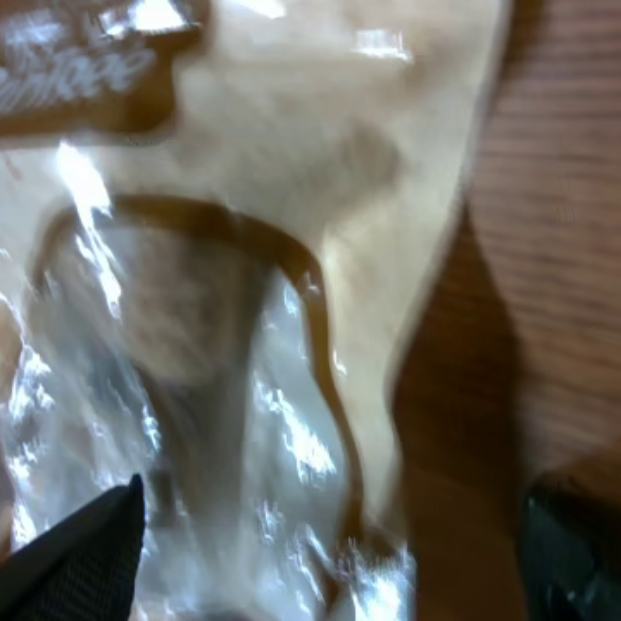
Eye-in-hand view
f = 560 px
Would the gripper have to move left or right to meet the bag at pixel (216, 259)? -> The bag at pixel (216, 259)? left.
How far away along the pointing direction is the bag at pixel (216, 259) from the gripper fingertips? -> It's 1.6 cm.
